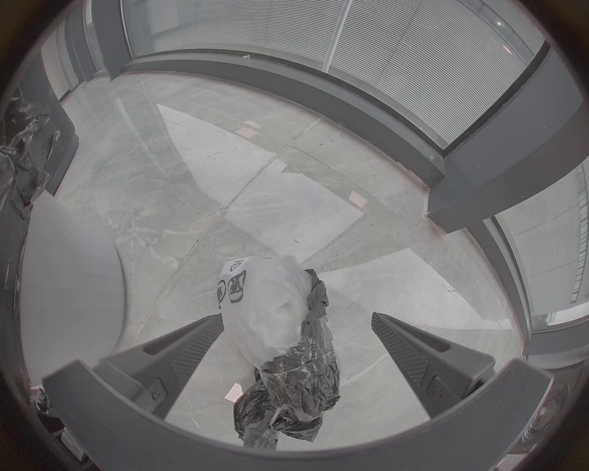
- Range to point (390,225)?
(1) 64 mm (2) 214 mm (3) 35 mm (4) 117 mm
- 2
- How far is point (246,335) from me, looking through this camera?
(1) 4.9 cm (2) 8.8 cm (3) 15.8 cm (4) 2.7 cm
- 2
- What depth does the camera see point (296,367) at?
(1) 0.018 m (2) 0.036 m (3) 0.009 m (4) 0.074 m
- 4
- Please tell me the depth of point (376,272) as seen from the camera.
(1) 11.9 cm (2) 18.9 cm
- 2
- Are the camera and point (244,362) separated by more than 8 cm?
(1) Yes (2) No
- 1
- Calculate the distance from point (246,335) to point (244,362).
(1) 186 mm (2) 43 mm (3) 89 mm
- 3
